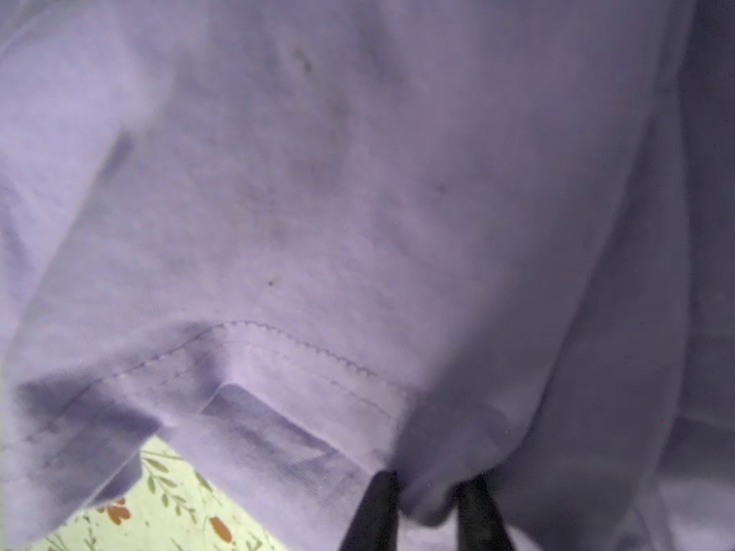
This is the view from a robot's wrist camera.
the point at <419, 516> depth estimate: 9.6 centimetres.
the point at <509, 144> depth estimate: 6.8 centimetres.
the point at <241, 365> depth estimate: 11.1 centimetres.
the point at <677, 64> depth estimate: 5.8 centimetres.
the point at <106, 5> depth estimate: 8.6 centimetres.
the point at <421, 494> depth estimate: 9.5 centimetres.
